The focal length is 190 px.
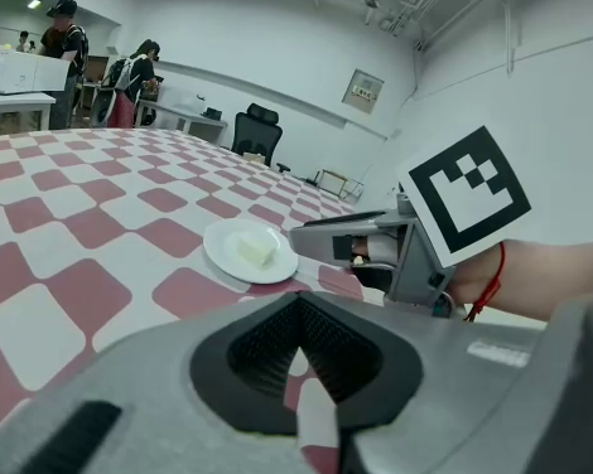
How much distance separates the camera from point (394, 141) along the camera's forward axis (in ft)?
7.392

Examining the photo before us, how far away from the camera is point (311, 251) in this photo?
0.173m

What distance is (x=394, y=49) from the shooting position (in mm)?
1780

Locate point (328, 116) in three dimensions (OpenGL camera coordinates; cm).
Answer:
(48.9, 175.2, -241.0)

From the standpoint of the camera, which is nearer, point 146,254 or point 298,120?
point 146,254

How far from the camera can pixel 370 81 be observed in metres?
2.066

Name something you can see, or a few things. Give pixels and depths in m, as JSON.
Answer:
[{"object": "food", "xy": [255, 251], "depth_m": 0.280}, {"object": "plate", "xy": [218, 248], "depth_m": 0.270}]

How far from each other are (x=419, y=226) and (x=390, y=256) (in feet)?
0.119

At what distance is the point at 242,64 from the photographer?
6.819ft

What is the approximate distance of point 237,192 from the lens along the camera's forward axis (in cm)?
47.9

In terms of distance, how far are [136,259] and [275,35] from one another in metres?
3.374

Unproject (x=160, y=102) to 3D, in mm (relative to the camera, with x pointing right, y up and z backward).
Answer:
(-2073, 1943, -2024)

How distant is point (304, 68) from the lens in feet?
6.776

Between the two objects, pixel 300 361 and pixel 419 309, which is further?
pixel 300 361

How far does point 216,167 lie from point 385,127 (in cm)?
274.7

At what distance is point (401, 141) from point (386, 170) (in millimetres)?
432

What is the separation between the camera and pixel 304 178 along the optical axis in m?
2.865

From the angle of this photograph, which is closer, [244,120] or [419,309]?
[419,309]
